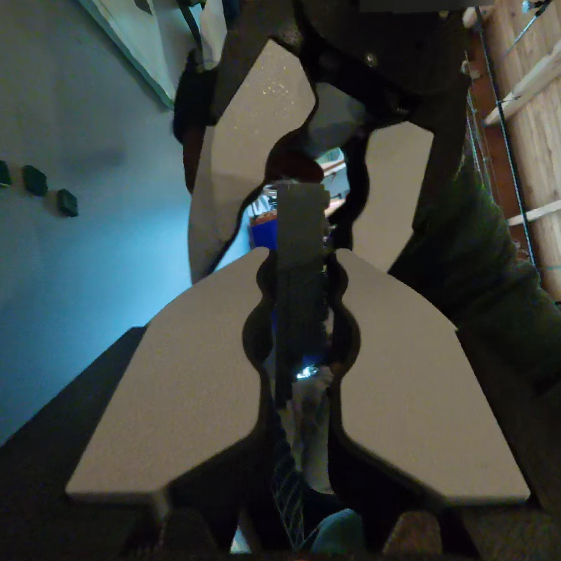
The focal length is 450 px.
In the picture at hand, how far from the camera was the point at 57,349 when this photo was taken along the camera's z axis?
0.149 m

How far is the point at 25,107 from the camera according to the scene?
163mm

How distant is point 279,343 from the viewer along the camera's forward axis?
0.411 ft

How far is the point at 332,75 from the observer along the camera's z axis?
0.176m

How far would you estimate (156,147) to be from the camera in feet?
1.007

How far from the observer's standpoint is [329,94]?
0.628ft
